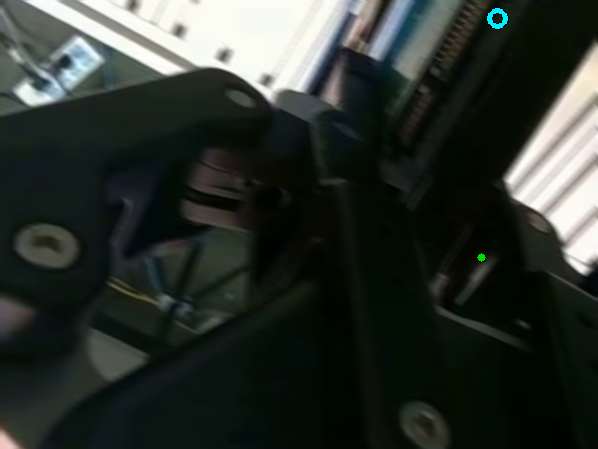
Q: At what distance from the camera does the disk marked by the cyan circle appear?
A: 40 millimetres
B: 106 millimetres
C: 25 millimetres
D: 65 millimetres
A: B
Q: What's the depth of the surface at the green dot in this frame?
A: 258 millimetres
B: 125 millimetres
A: B
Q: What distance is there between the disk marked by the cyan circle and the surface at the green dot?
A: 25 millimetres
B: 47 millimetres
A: B
